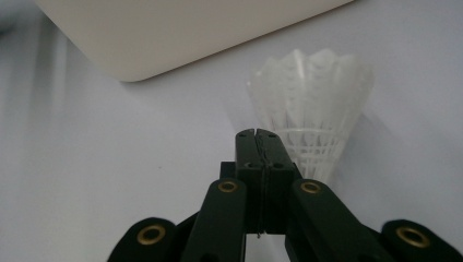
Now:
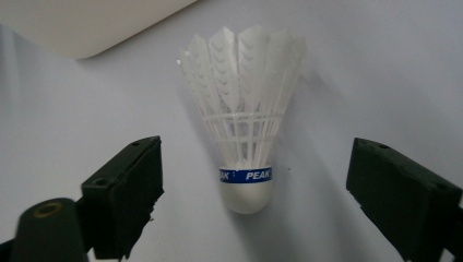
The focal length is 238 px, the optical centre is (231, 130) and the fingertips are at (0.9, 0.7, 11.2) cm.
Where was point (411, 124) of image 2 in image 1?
out of view
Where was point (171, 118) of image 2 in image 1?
[217, 138]
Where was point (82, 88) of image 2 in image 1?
[124, 108]
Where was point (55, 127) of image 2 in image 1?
[92, 141]
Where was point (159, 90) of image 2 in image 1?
[204, 112]
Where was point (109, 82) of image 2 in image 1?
[153, 104]
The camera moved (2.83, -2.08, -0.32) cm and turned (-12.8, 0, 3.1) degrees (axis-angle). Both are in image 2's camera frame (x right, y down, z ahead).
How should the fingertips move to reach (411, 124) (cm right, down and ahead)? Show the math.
Same point in image 1: out of view, so can't triangulate
Depth by eye ≈ 12.5 cm
Right of the camera = (x - centre x) * depth / focal length = (411 - 231) * 12.5 / 238 = 9.5 cm
Down from the camera = (y - centre y) * depth / focal length = (124 - 130) * 12.5 / 238 = -0.3 cm
From the fingertips = (right, down, depth) - fingertips = (9.5, -0.3, 12.5) - (0.9, 0.7, 11.2) = (8.6, -1.0, 1.3) cm
Between the fingers? no
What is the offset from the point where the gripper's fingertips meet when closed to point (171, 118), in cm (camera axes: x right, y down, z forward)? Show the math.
Same point in image 1: (217, 138)
Lens distortion: small
Without the rotation = (217, 138) rotated by (12.8, 0, -3.1) degrees = (216, 85)
Shift in x = 216 - 171 = 45 px
Pixels from centre = 216 - 231 = -15 px
Depth = (focal length * move right - pixels from centre * move ahead) / shift = (238 * 2.83 - (-15) * (-0.32)) / 45 = (673.54 - 4.8) / 45 = 668.74 / 45 = 14.9 cm
Right of the camera = (x - centre x) * depth / focal length = (171 - 231) * 14.9 / 238 = -3.8 cm
Down from the camera = (y - centre y) * depth / focal length = (118 - 130) * 14.9 / 238 = -0.8 cm
From the fingertips = (right, down, depth) - fingertips = (-3.8, -0.8, 14.9) - (0.9, 0.7, 11.2) = (-4.7, -1.5, 3.7) cm
Between the fingers? no
